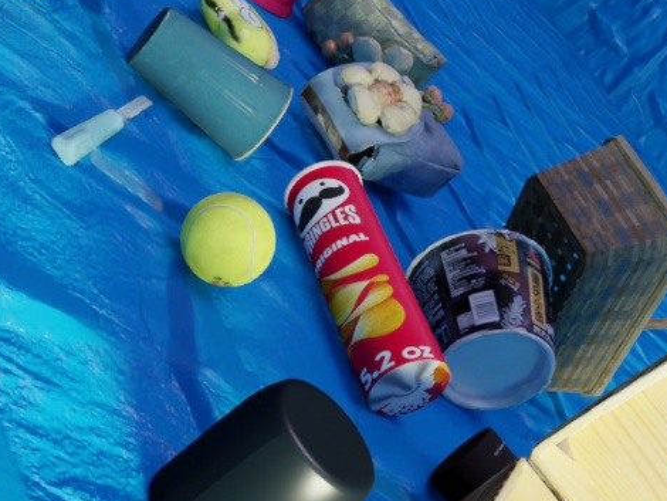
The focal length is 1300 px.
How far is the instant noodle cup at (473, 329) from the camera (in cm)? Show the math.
Opposite edges: (481, 229), (481, 409)
True size across the line of sight ~ 15.8 cm
Apparent size = 409 - 229 = 180 px
Distance from the camera = focal length * true size / apparent size = 1300 * 15.8 / 180 = 114.1 cm
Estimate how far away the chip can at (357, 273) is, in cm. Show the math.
Opposite edges: (315, 163), (416, 410)
True size across the line of sight ~ 21.5 cm
Apparent size = sqrt((416 - 315)**2 + (410 - 163)**2) = 267 px
Distance from the camera = focal length * true size / apparent size = 1300 * 21.5 / 267 = 104.7 cm
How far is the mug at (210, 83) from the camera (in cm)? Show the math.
Opposite edges: (138, 37), (272, 131)
True size across the line of sight ~ 13.5 cm
Apparent size = sqrt((272 - 138)**2 + (131 - 37)**2) = 164 px
Distance from the camera = focal length * true size / apparent size = 1300 * 13.5 / 164 = 107.0 cm
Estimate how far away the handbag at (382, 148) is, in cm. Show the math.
Opposite edges: (303, 89), (462, 168)
True size across the line of sight ~ 18.2 cm
Apparent size = sqrt((462 - 303)**2 + (168 - 89)**2) = 178 px
Distance from the camera = focal length * true size / apparent size = 1300 * 18.2 / 178 = 132.9 cm
